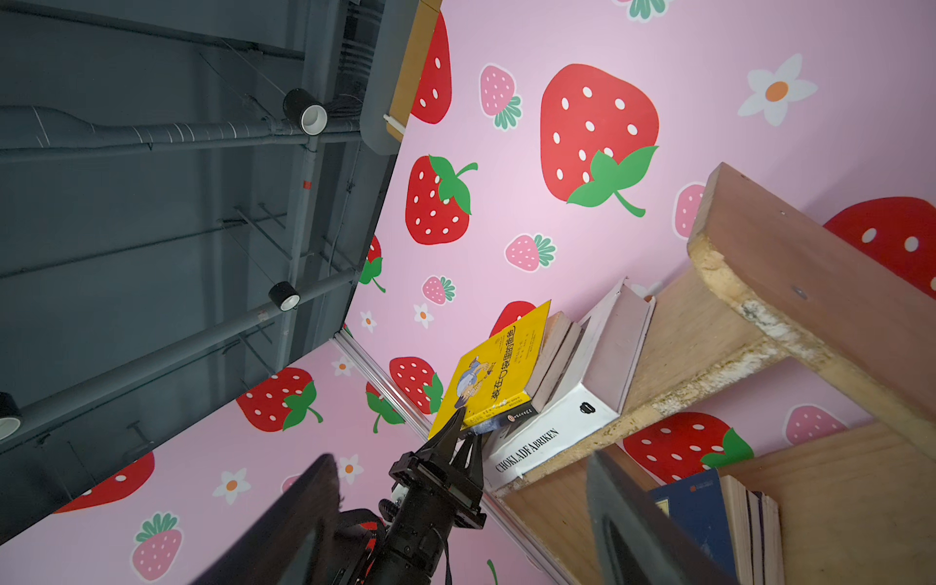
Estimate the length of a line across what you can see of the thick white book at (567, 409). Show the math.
Real span ≈ 26.1 cm
Edges: (512, 480), (655, 297)
Apparent span = √((655 - 512)² + (480 - 297)²) = 232 px
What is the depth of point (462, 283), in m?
0.710
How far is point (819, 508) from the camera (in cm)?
31.2
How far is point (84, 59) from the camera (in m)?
1.614
